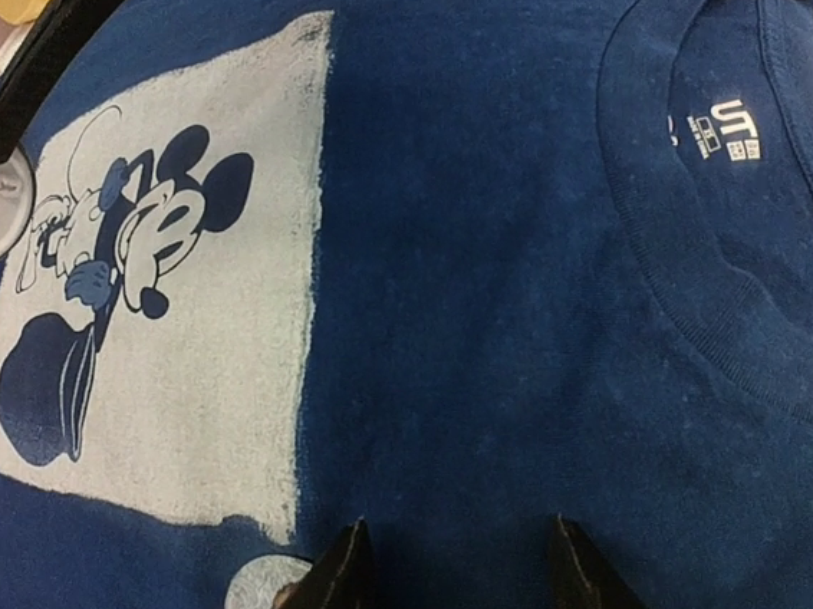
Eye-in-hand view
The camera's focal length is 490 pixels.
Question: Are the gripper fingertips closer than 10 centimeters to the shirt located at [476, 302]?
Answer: yes

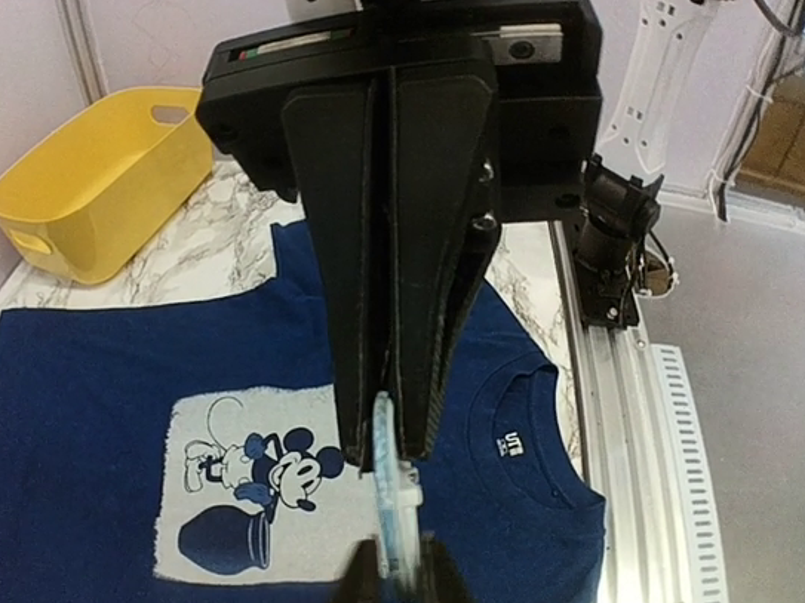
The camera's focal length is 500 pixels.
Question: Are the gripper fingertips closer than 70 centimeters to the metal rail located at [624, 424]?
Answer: yes

